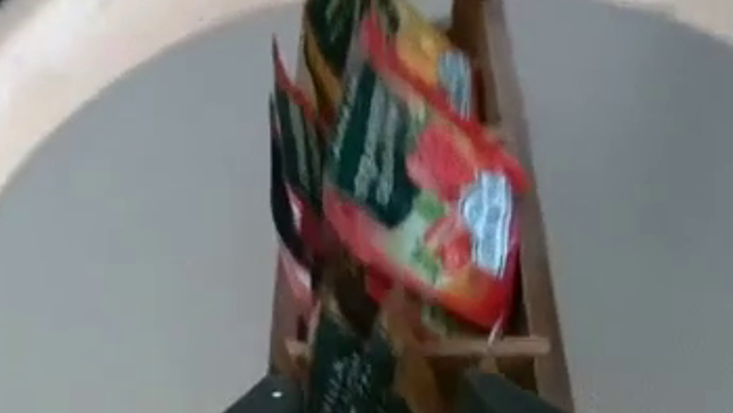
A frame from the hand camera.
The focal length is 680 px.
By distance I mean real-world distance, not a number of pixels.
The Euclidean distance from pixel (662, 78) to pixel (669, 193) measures 0.065 metres.
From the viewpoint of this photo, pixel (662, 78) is 0.309 metres away.
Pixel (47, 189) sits 0.292 metres from the camera.
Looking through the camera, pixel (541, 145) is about 0.289 metres away.
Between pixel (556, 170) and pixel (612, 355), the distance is 0.082 metres.
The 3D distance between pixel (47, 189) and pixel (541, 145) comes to 0.213 metres.
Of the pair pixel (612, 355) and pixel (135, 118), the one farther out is pixel (135, 118).
